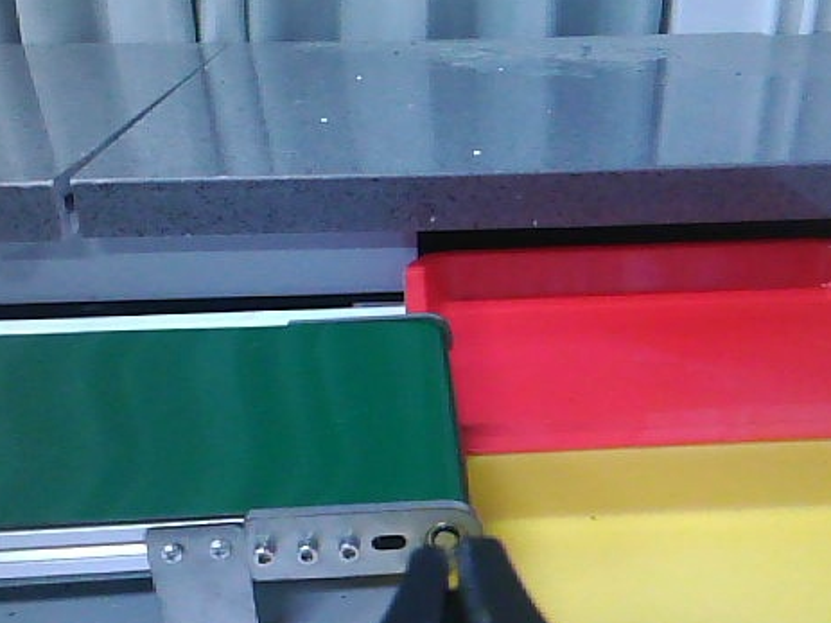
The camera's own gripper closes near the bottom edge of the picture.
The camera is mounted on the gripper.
(1) Which way must you shift to be aligned with the yellow tray located at [803, 611]: left or right?
Solution: right
